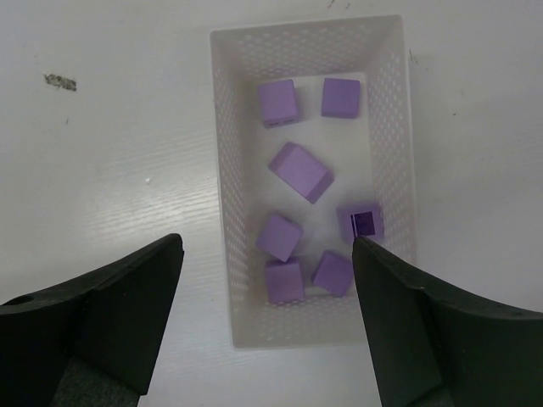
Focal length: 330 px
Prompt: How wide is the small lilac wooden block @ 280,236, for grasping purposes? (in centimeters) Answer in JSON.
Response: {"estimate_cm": 2.9}

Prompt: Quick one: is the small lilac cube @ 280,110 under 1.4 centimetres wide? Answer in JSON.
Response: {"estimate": false}

